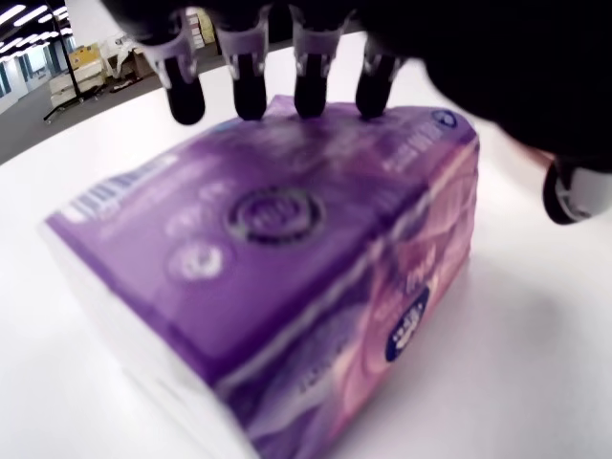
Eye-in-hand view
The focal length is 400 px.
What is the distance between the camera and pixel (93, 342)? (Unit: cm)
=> 17.1 centimeters.
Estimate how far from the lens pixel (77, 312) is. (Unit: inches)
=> 7.5 inches.
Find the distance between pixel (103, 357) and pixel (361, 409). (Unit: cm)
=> 12.0 centimeters.
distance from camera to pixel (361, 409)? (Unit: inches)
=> 5.1 inches.
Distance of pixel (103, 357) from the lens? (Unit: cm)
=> 16.3 centimeters.
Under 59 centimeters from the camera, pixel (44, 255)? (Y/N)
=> Y.
